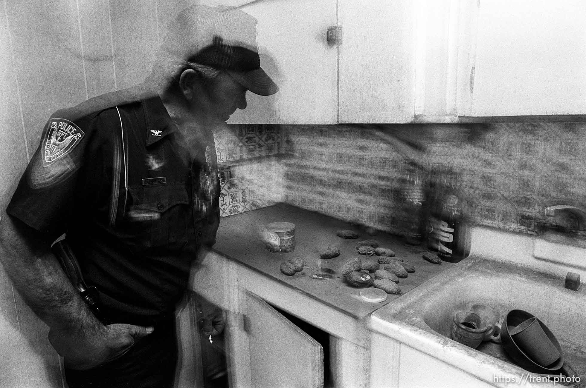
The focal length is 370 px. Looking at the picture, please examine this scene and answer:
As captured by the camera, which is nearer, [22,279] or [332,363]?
[22,279]

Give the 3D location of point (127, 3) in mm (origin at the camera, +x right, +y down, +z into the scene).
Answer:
(-307, -353, 680)

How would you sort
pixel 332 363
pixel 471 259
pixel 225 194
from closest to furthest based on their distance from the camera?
pixel 332 363 → pixel 471 259 → pixel 225 194

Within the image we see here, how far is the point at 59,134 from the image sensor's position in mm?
664

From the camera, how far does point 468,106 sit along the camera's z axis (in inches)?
33.7

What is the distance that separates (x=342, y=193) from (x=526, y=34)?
0.87 meters

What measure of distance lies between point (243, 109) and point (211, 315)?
70cm

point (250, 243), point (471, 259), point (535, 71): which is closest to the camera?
point (535, 71)

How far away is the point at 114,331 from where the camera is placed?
821 millimetres

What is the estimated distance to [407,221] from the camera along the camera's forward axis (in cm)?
128

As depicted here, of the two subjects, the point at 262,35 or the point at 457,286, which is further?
the point at 262,35

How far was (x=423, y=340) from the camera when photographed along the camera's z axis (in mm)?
724

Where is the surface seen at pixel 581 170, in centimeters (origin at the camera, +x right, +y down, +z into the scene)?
(70, -6, 89)

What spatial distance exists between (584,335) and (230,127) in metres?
1.29

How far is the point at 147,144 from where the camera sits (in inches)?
31.3

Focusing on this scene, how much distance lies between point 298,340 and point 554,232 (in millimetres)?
717

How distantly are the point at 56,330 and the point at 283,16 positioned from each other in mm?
999

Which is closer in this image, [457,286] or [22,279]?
[22,279]

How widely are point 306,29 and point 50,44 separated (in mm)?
680

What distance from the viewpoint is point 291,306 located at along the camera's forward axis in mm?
1017

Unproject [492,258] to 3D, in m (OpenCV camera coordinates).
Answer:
(0.58, 0.19, 1.07)

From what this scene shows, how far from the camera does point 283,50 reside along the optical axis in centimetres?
115

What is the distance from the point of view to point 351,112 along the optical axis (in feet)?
3.36
